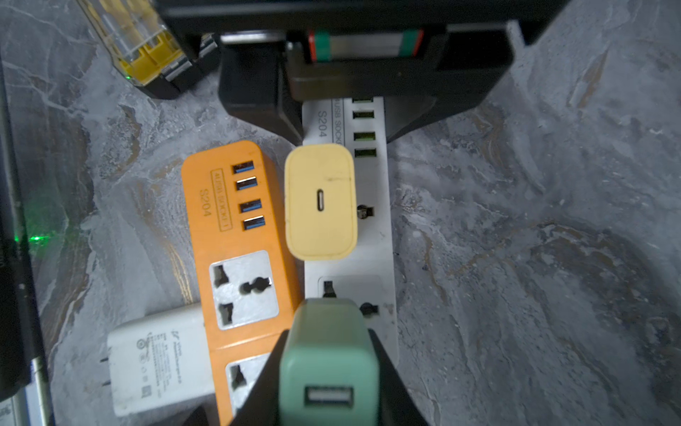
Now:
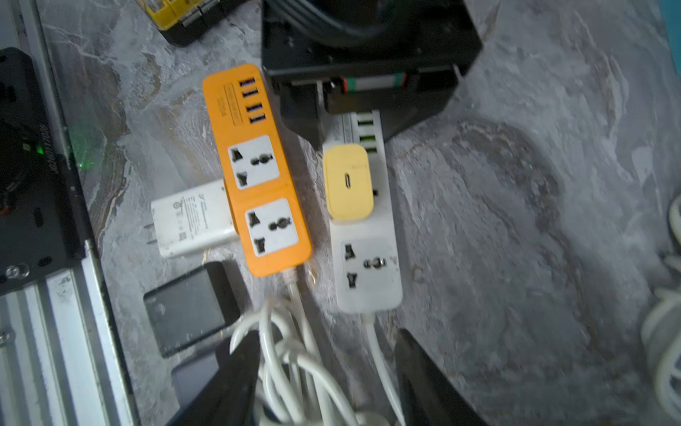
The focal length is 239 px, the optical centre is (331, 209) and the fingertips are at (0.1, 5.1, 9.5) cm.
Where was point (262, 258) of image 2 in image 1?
out of view
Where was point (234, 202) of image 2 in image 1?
[213, 348]
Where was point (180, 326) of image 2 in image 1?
out of view
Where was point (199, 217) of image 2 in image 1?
[171, 364]
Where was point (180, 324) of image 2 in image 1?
out of view
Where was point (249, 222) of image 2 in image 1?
[231, 382]
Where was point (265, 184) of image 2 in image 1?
[257, 325]
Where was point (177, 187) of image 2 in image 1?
[151, 295]
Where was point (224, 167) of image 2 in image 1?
[203, 293]
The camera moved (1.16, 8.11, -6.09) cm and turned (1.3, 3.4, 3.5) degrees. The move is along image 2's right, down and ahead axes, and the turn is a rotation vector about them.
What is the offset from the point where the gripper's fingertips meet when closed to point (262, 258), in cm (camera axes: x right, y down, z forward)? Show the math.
Same point in image 1: out of view, so can't triangulate
Depth by eye ≈ 18.0 cm
Right of the camera ≈ -5.2 cm
Down from the camera ≈ 3.4 cm
Offset = (right, down, depth) - fingertips = (-5.2, 3.4, 18.0) - (0.1, 5.1, 9.5) = (-5.3, -1.7, 8.5) cm
Is that point where the fingertips would close? no
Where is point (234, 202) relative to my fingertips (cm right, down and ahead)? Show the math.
Same point in image 1: (213, 348)
Lens distortion: small
Without the rotation = (213, 348) rotated by (-1.3, -3.4, -3.5) degrees = (202, 368)
Parallax in y = 368 - 202 = 166 px
Pixels from centre = 368 - 209 = 159 px
Depth = (focal length × move down - pixels from centre × move ahead) / parallax = (239 × 8.11 - 159 × (-6.09)) / 166 = (1938.29 - (-968.31)) / 166 = 2906.6 / 166 = 17.5 cm
Right of the camera = (x - centre x) × depth / focal length = (234 - 331) × 17.5 / 239 = -7.1 cm
Down from the camera = (y - centre y) × depth / focal length = (202 - 209) × 17.5 / 239 = -0.5 cm
Offset = (right, down, depth) - fingertips = (-7.1, -0.5, 17.5) - (0.1, 5.1, 9.5) = (-7.2, -5.6, 8.0) cm
Is that point where the fingertips would close? no
